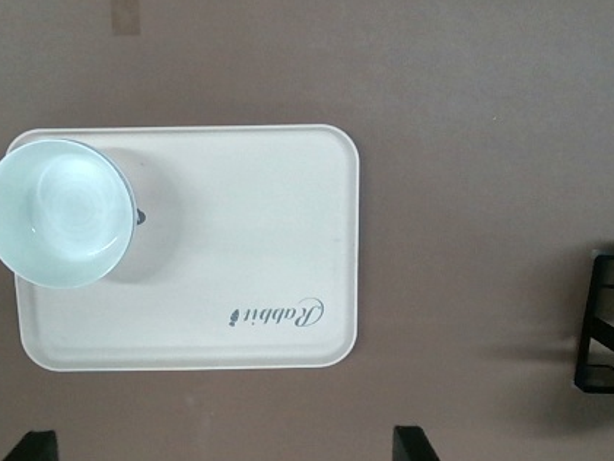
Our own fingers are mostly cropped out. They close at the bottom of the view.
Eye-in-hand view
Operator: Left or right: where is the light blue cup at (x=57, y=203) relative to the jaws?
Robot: left
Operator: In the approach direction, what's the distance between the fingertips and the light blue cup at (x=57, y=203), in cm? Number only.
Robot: 31.9
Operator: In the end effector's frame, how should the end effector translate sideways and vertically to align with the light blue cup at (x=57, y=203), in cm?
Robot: left by 16.5 / up by 5.3
